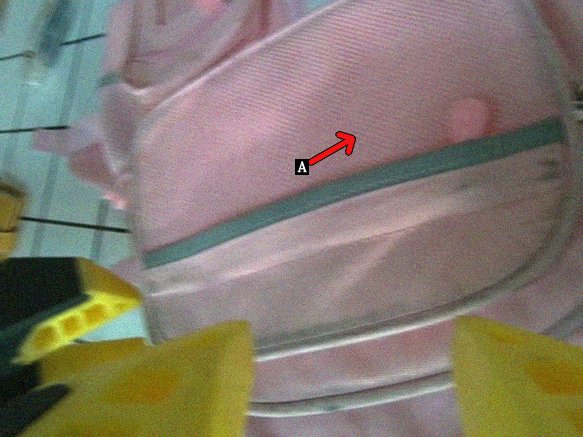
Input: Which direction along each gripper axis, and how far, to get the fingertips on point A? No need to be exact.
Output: 0 centimeters right, 1 centimeter up and 10 centimeters forward.
